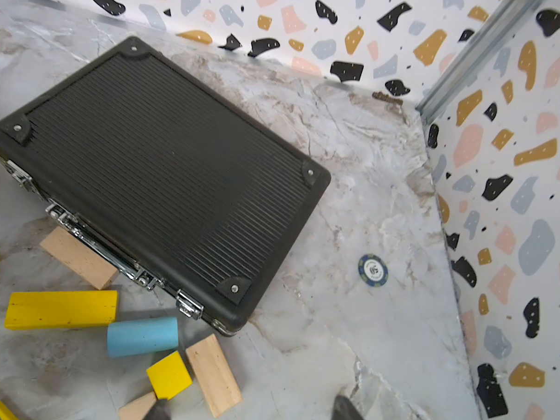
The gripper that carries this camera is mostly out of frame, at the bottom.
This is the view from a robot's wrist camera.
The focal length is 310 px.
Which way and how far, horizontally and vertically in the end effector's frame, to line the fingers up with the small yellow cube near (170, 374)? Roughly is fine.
0.07 meters to the left and 0.13 meters down

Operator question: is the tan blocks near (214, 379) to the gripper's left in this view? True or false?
true

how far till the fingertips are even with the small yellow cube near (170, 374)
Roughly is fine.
around 0.13 meters

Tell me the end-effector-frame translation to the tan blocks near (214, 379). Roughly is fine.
0.04 meters to the left, 0.14 meters down and 0.13 meters forward

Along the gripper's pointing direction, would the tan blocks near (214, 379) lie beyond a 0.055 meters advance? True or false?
true

